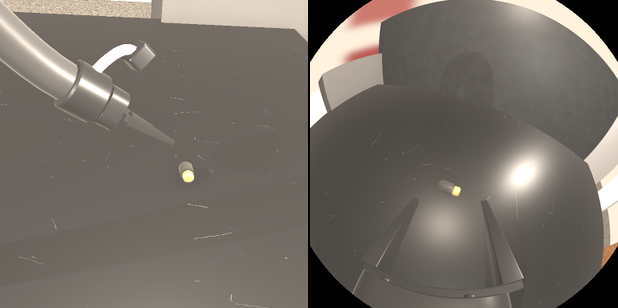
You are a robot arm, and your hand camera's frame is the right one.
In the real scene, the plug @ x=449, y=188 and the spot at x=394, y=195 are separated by 10.7 cm, point to point.
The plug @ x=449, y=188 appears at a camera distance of 18.3 cm.
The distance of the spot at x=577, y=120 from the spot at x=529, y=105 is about 31.3 cm.
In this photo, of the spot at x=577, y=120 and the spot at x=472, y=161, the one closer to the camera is the spot at x=472, y=161.
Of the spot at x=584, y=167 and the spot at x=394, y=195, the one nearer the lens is the spot at x=394, y=195.
